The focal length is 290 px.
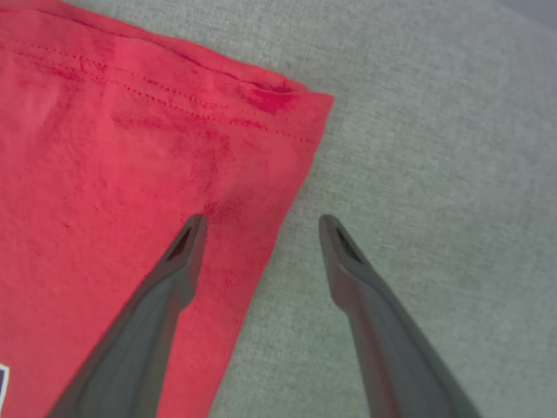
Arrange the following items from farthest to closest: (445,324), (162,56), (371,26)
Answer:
(445,324), (371,26), (162,56)

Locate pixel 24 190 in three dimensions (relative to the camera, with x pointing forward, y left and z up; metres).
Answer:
(0.107, 0.105, 0.008)

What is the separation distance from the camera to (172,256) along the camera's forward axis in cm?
8.4

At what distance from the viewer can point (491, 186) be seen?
15.2 centimetres

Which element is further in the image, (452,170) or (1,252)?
(452,170)

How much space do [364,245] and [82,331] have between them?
14.0 centimetres

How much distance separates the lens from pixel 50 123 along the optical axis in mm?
105

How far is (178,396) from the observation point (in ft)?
0.46

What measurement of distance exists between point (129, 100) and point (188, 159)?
0.109ft

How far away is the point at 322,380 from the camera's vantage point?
6.01 inches

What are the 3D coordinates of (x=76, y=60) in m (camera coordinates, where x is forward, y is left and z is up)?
(0.105, 0.081, 0.059)

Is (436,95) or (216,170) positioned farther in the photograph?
(436,95)

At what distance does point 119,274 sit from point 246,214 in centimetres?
6.3

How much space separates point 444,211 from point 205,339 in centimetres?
13.7

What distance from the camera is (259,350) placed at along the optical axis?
14.5 centimetres

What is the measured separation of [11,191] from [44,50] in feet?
0.19

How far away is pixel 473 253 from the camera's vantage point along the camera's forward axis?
154 millimetres

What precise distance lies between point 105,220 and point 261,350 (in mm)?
99

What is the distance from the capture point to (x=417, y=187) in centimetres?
14.5

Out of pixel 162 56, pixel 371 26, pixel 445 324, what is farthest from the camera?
pixel 445 324

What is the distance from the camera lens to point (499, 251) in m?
0.16

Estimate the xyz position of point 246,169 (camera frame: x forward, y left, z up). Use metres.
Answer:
(0.122, 0.014, 0.017)

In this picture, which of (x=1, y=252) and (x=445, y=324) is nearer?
(x=1, y=252)
